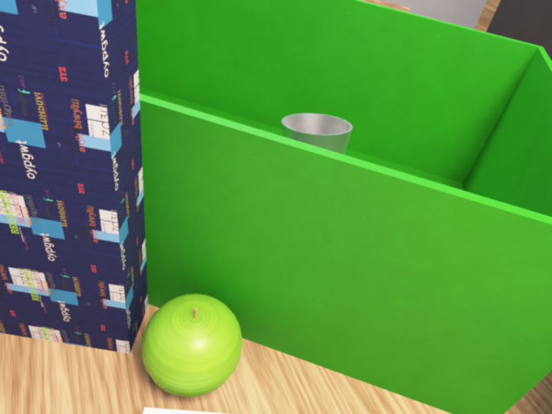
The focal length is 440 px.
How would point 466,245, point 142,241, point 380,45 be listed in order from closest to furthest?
point 466,245 < point 142,241 < point 380,45

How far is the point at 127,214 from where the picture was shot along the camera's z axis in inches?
11.95

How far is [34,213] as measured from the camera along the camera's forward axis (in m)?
0.284

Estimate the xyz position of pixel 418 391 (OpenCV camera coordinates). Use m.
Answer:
(0.126, 0.164, 0.387)

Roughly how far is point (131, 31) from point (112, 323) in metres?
0.230

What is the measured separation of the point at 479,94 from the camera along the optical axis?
1.973ft

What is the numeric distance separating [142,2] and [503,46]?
0.515m

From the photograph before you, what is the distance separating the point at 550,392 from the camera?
1.399ft

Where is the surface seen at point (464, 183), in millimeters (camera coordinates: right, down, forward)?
(292, -36, 674)

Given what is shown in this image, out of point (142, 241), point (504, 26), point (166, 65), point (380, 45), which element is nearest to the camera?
point (142, 241)

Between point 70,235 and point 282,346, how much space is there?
21.3 cm

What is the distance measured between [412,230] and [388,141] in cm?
42.0

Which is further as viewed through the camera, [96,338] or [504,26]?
[504,26]

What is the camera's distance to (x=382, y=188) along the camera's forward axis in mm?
275

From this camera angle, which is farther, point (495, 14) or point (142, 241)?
point (495, 14)

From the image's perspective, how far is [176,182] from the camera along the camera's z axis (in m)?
0.322

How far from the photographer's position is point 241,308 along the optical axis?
389 mm

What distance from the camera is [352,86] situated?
25.40 inches

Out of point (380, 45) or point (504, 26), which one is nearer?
point (380, 45)

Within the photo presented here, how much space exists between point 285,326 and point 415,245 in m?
0.150

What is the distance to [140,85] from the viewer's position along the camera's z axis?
0.749 metres

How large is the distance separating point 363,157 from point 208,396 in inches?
17.76

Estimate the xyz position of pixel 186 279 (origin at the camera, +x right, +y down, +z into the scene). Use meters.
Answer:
(-0.079, 0.065, 0.387)
